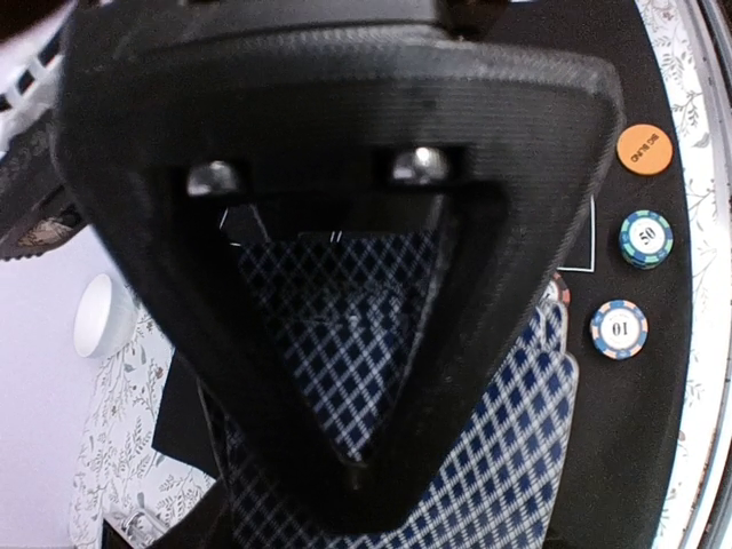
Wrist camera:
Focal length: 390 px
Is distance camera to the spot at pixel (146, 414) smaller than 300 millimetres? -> nope
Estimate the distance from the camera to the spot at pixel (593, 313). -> 241 millimetres from the camera.
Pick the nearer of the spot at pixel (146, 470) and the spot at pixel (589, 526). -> The spot at pixel (589, 526) is the nearer one.
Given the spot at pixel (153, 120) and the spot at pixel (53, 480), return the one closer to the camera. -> The nearer one is the spot at pixel (153, 120).
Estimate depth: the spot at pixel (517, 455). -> 62 millimetres or so.
